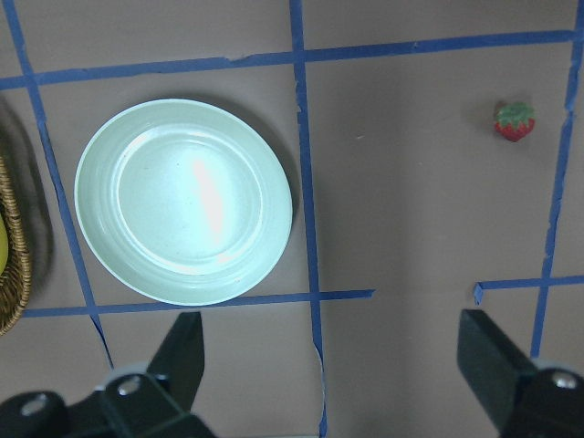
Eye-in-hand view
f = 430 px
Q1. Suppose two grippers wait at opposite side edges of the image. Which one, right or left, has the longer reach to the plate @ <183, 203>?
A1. right

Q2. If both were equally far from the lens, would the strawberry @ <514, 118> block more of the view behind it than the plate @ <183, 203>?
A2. no

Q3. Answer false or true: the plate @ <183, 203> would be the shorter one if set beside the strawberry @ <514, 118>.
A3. false

